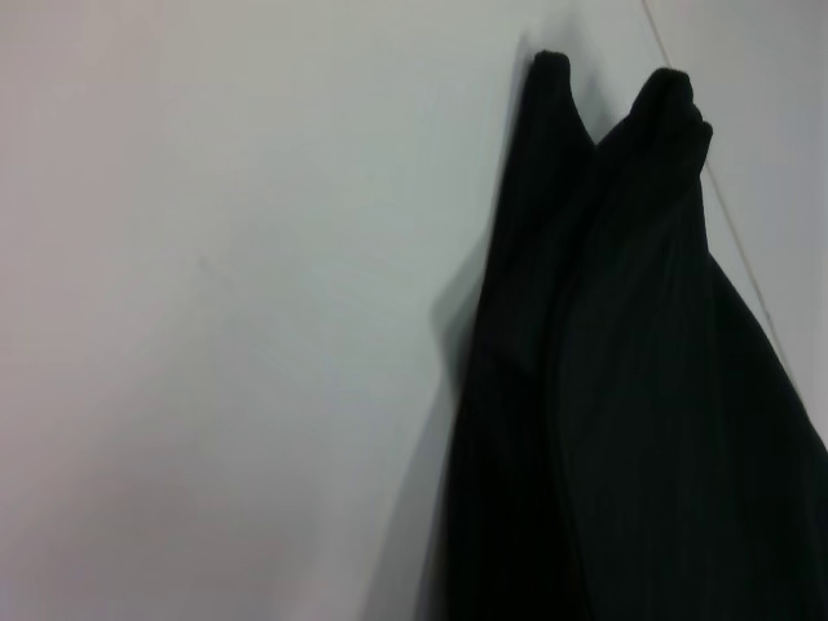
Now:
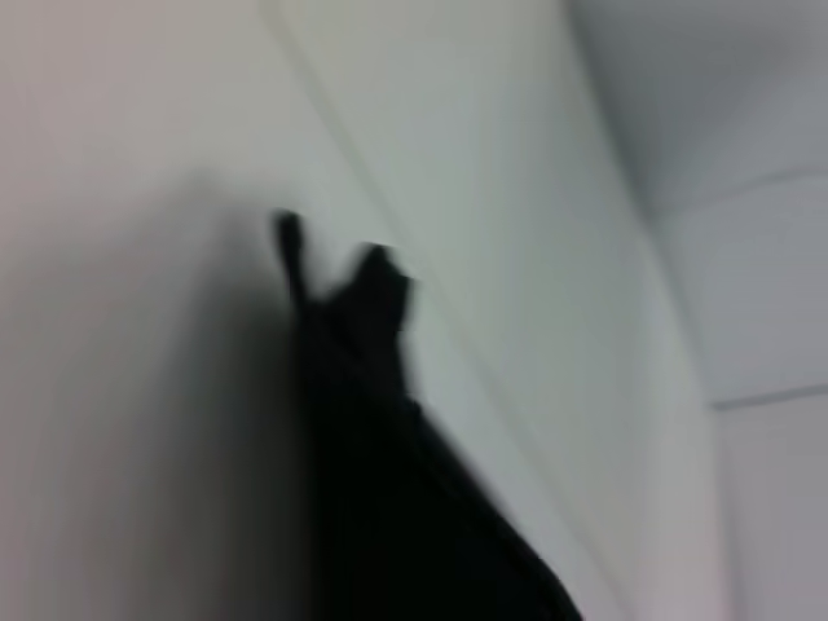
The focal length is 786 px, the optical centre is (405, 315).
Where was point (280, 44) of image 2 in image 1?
out of view
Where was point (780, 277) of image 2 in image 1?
out of view
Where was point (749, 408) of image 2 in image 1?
out of view
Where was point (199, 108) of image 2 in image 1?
out of view
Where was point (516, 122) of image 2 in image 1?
out of view
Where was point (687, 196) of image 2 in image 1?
out of view
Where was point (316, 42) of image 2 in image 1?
out of view
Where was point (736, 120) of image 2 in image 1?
out of view
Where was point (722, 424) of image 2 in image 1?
out of view
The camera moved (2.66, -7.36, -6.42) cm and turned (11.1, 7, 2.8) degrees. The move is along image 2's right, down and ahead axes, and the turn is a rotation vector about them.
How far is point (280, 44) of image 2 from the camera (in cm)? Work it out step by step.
Match in image 1: out of view, so can't triangulate
Estimated depth ≈ 34.0 cm
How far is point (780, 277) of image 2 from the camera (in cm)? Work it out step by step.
Match in image 1: out of view, so can't triangulate
Estimated depth ≈ 106.9 cm
